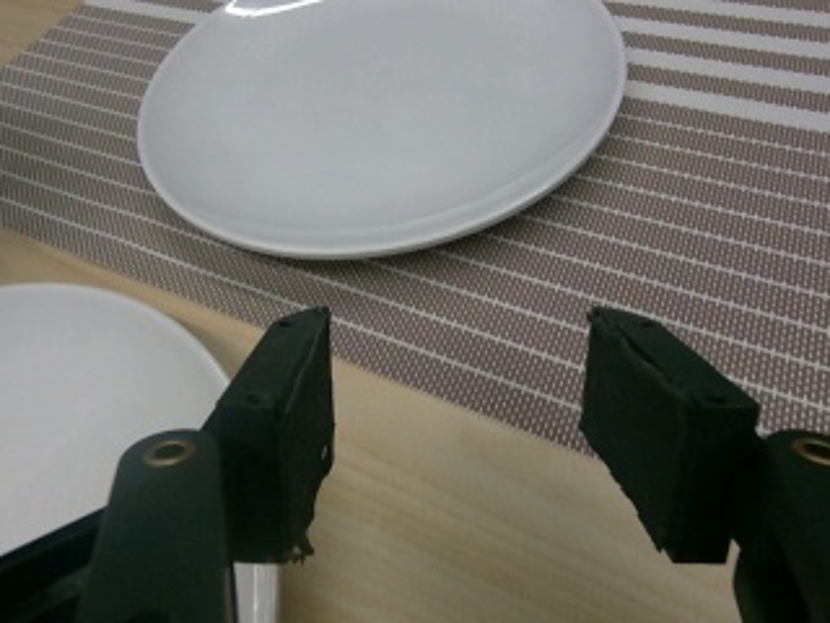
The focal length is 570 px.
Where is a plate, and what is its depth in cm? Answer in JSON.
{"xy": [361, 125], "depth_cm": 23.9}
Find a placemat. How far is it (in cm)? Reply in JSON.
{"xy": [753, 219], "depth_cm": 19.1}
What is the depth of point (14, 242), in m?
0.23
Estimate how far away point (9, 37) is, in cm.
32.6
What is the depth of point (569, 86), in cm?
22.5
